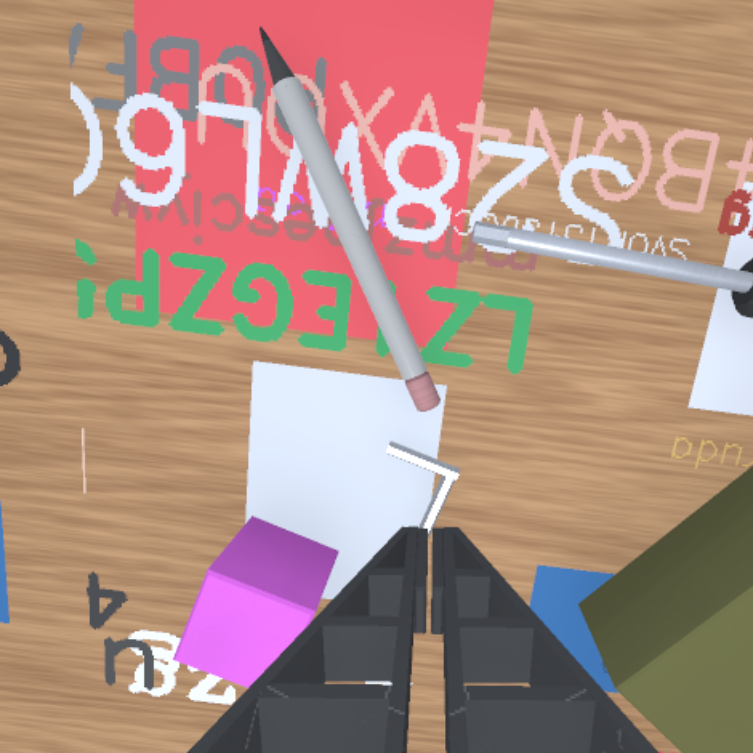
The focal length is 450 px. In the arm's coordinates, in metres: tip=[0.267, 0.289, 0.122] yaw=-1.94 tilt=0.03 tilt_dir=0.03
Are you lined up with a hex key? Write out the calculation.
Hex key: at (434, 467)
Spot straight below the gripper: (432, 471)
Error right in the picture ≈ 0.001 m
Error up in the picture ≈ 0.001 m
Picture right, in the arm's axes = (cos(yaw), sin(yaw)) = (cos(-1.94), sin(-1.94)) = (-0.361, -0.933)
Picture up, in the arm's axes = (-sin(yaw), cos(yaw)) = (0.933, -0.361)
Move = error right × picture right + error up × picture up = 0.001 × (-0.361, -0.933) + 0.001 × (0.933, -0.361) = (0.001, -0.001) m
New position = tip + move = (0.267, 0.289) + (0.001, -0.001) = (0.268, 0.288) m
Length of the move = √(0.001² + (-0.001)²) = 0.001 m
Lined up (within 0.02 m)? 0.001 < 0.02, so yes
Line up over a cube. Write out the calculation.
Cube: at (255, 601)
Spot straight below the gripper: (432, 471)
Error right in the picture ≈ -0.049 m
Error up in the picture ≈ -0.028 m
Picture right, in the arm's axes = (cos(yaw), sin(yaw)) = (cos(-1.94), sin(-1.94)) = (-0.361, -0.933)
Picture up, in the arm's axes = (-sin(yaw), cos(yaw)) = (0.933, -0.361)
Move = error right × picture right + error up × picture up = -0.049 × (-0.361, -0.933) + (-0.028) × (0.933, -0.361) = (-0.008, 0.056) m
New position = tip + move = (0.267, 0.289) + (-0.008, 0.056) = (0.259, 0.345) m
Length of the move = √((-0.008)² + 0.056²) = 0.057 m
Lined up already (within 0.02 m)? 0.057 ≥ 0.02, so no
